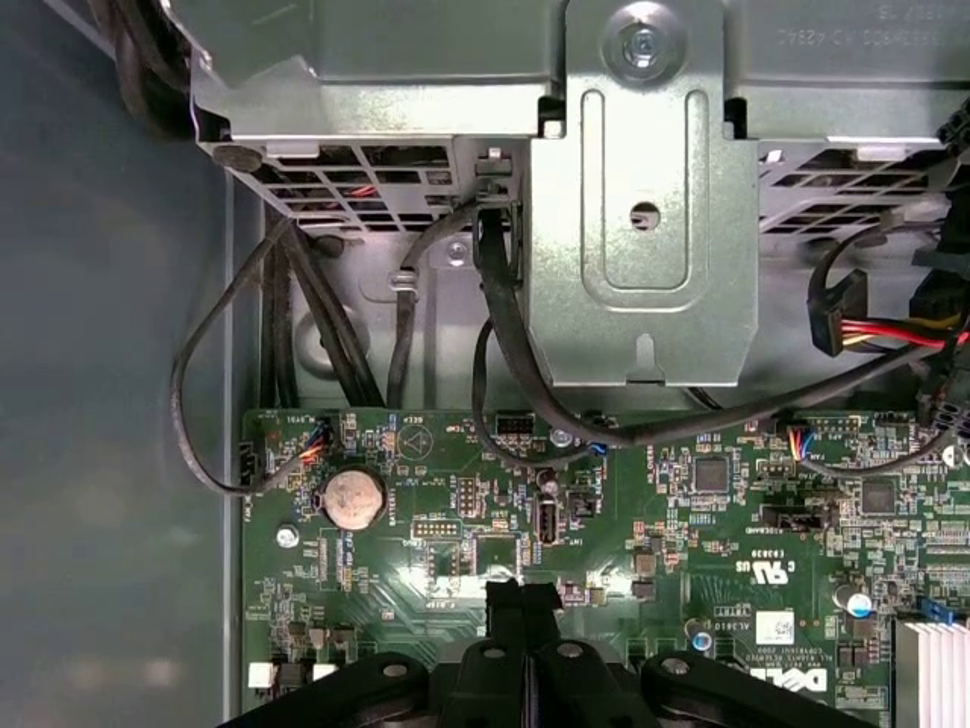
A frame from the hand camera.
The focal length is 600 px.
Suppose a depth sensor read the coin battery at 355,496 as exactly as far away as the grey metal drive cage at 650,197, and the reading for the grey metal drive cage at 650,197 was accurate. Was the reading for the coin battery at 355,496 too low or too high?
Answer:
Too low
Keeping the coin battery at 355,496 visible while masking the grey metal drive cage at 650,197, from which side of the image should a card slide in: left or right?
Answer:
Right
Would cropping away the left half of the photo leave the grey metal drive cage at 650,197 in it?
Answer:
Yes
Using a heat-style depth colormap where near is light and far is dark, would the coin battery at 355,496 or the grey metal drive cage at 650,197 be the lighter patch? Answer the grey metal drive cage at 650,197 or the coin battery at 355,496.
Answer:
The grey metal drive cage
